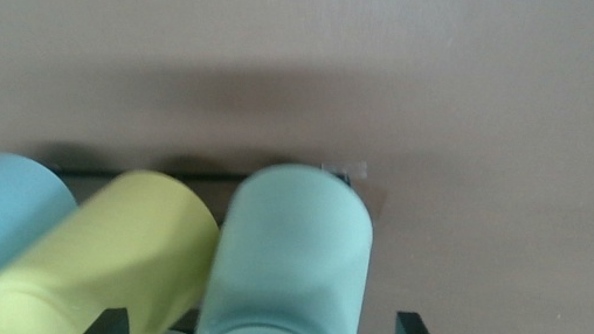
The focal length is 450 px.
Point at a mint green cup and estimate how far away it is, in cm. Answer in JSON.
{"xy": [288, 301], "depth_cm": 16.1}
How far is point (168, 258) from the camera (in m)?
0.191
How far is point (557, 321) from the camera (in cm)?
33.3
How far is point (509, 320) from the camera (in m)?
0.334
